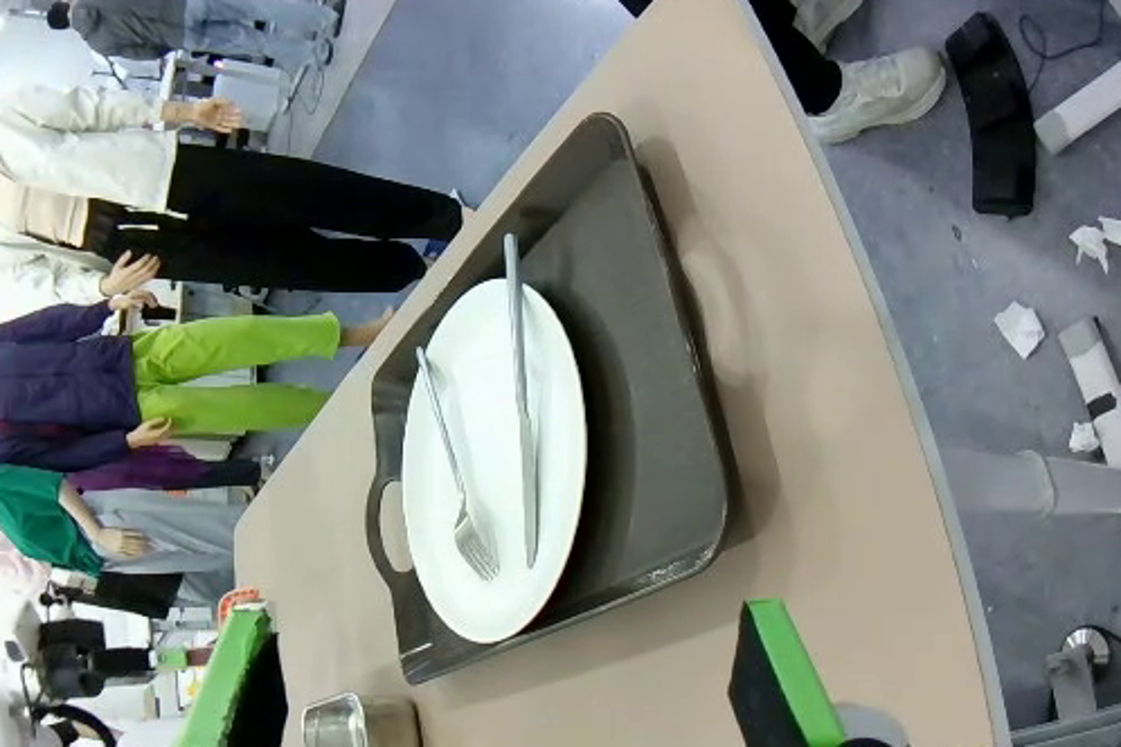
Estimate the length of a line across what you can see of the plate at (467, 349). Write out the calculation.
Real size ≈ 24.9 cm
Edge pixels: (481, 642), (506, 294)
Apparent size = √((506 − 481)² + (642 − 294)²) = 349 px
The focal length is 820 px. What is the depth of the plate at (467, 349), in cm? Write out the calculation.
Distance = focal length × real size / apparent size = 820 × 24.9 / 349 = 58.5 cm
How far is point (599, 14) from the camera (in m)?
2.03
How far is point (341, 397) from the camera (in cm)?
91.6
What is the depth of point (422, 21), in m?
3.08
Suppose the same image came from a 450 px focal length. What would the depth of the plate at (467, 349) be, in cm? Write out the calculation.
Distance = focal length × real size / apparent size = 450 × 24.9 / 349 = 32.1 cm
